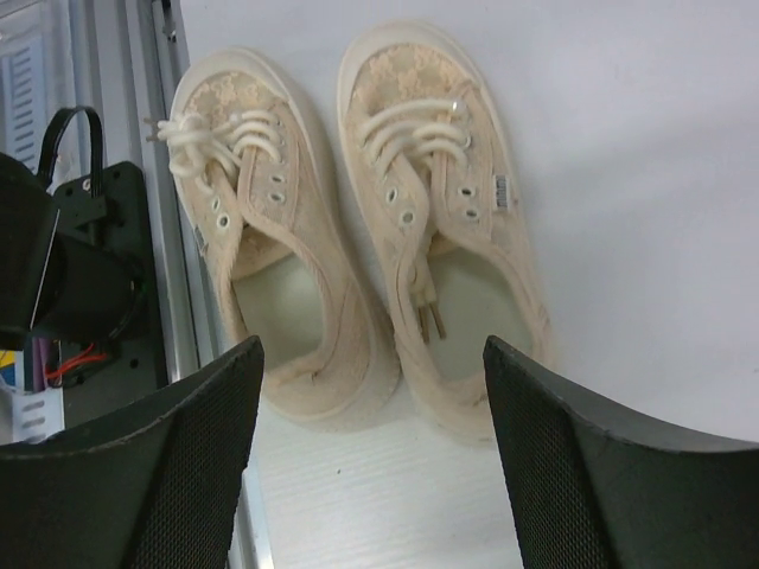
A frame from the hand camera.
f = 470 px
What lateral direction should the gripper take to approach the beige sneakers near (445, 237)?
Right.
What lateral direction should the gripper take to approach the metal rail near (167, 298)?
Left.
